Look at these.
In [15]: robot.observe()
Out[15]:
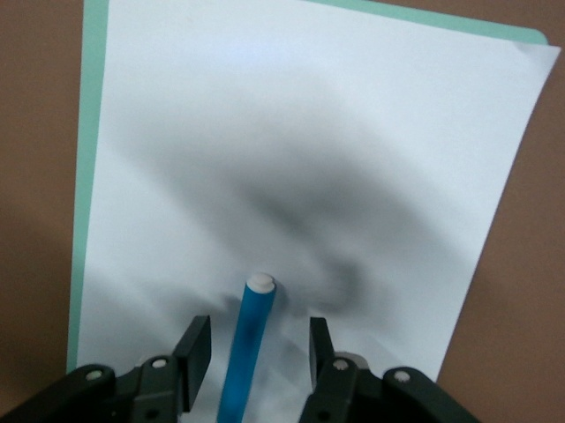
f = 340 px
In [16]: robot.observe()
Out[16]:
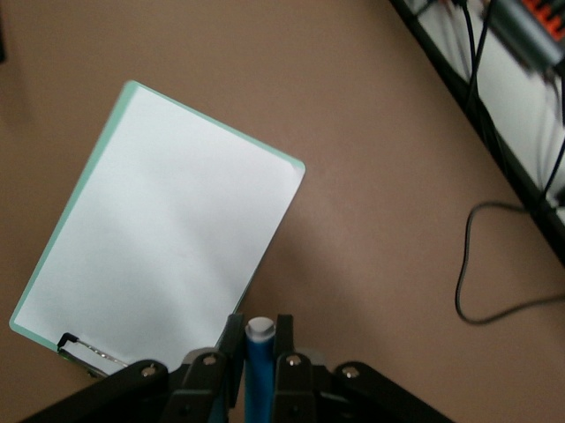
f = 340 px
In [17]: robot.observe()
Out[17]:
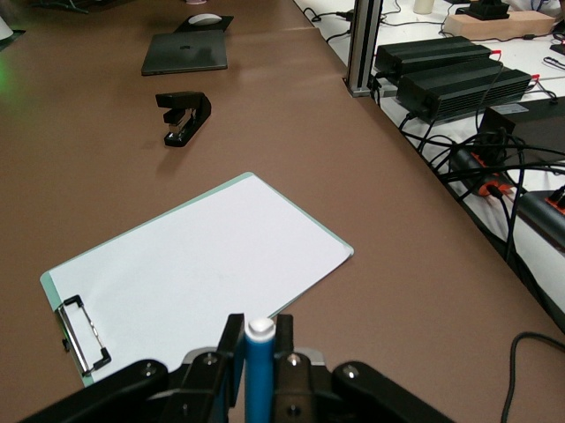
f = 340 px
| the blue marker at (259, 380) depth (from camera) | 15 centimeters |
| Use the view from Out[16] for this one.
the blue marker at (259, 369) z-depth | 15 centimeters |
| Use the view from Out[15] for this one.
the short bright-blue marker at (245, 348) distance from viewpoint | 19 centimeters |
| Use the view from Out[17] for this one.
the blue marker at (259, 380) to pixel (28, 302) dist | 35 centimeters |
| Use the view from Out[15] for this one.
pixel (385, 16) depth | 16 centimeters |
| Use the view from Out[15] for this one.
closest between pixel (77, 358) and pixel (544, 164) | Pixel (544, 164) |
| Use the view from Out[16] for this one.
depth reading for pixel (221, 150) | 37 centimeters |
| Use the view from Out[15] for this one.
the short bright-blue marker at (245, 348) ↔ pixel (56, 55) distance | 19 centimeters |
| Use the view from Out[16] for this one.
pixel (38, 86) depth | 38 centimeters |
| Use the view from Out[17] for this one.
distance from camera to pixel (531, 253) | 43 centimeters |
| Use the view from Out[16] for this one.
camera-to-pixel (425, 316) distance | 36 centimeters |
